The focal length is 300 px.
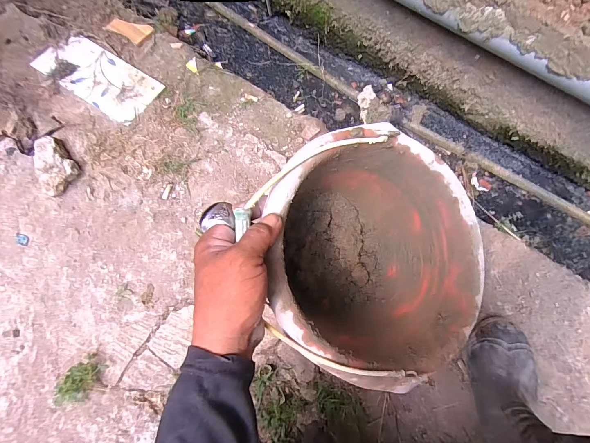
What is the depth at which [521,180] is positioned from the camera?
26.89 inches

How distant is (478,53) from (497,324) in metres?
0.48

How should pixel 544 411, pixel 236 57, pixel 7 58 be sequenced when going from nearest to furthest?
pixel 544 411 < pixel 7 58 < pixel 236 57

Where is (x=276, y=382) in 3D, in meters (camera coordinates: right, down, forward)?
(-0.032, 0.279, 0.524)

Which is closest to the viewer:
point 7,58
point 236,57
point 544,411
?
point 544,411

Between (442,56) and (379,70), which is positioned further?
(379,70)

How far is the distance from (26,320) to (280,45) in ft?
2.53

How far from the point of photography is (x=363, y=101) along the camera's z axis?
71.3 centimetres

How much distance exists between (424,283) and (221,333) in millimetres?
322

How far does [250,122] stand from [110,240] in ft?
1.11

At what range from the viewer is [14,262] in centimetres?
52.3

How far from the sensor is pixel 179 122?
0.59m

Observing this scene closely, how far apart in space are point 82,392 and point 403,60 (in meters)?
0.87

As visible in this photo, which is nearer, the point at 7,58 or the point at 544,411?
the point at 544,411

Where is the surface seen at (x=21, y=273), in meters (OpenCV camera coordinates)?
(-0.474, 0.090, 0.523)

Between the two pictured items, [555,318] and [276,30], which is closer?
[555,318]

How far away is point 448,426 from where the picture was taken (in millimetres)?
490

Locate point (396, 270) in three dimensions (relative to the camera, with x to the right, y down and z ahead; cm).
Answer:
(16.1, 7.8, 47.9)

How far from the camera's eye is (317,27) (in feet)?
2.35

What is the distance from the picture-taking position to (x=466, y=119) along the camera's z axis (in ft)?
2.30

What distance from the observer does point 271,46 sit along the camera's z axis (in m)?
0.75

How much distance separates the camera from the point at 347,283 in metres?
0.51

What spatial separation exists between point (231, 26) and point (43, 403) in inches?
34.68
